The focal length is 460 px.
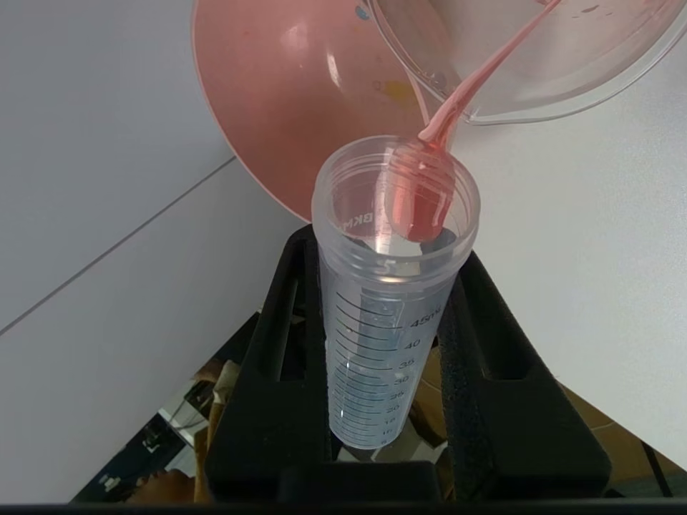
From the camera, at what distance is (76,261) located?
36.0 cm

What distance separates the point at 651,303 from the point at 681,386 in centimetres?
7.0

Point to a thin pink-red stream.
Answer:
[479, 72]

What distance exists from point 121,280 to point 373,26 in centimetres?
31.8

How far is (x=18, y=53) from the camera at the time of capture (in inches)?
9.22

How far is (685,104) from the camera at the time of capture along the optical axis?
0.636ft

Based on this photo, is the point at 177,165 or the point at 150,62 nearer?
the point at 150,62

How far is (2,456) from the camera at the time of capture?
422 mm

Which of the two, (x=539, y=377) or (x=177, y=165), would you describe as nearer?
(x=539, y=377)

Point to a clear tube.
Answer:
[396,285]

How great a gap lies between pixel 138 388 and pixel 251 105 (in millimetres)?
450

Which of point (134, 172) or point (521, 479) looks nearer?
point (521, 479)

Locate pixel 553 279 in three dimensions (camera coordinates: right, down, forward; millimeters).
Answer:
(138, 14, 304)

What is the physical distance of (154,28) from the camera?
0.964 ft

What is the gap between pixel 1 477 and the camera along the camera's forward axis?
438 mm

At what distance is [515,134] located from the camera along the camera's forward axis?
0.831 ft

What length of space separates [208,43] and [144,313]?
0.332 meters

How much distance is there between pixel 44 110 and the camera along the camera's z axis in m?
0.264

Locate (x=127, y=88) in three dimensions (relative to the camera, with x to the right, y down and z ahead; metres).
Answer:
(-0.145, -0.113, 0.304)

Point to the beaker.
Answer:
(564, 79)
